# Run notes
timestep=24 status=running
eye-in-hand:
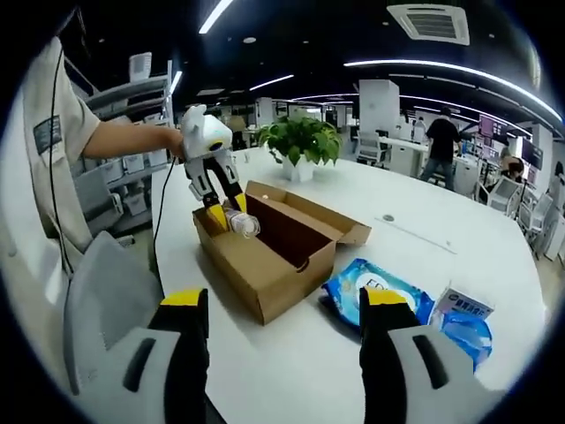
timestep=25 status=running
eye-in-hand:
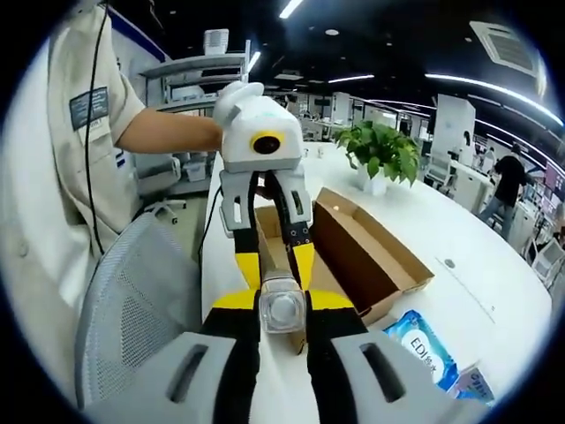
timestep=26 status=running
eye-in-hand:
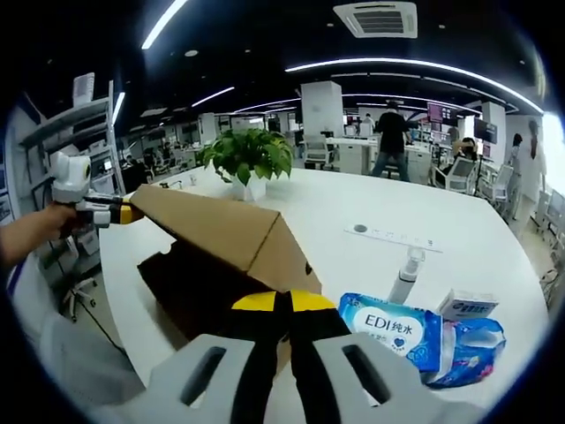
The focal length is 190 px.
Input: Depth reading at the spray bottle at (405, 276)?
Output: 20.7 centimetres
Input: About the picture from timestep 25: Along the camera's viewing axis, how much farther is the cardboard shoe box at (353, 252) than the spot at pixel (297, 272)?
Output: 15.2 centimetres
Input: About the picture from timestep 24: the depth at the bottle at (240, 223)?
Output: 26.2 centimetres
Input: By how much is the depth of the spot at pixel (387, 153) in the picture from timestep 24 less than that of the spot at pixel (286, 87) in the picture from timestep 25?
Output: 284.1 centimetres
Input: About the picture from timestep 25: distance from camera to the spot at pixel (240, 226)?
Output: 16.4 centimetres
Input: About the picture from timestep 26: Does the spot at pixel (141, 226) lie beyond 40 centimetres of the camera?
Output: yes
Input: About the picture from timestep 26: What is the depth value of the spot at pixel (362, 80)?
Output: 429.1 centimetres
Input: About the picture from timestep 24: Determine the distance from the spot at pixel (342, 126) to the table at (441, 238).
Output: 602.7 centimetres
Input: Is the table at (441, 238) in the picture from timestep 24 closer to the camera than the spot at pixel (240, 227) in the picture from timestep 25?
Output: no
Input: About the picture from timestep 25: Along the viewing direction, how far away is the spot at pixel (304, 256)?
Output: 16.6 centimetres
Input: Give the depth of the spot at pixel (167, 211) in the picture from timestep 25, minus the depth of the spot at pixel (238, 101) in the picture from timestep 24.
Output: -385.1 centimetres
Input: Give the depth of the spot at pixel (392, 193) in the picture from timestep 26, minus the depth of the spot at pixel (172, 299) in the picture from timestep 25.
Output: 44.0 centimetres
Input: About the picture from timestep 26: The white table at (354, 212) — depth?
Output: 58.4 centimetres
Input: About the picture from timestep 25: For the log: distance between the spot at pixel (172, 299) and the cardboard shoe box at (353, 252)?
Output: 34.2 centimetres
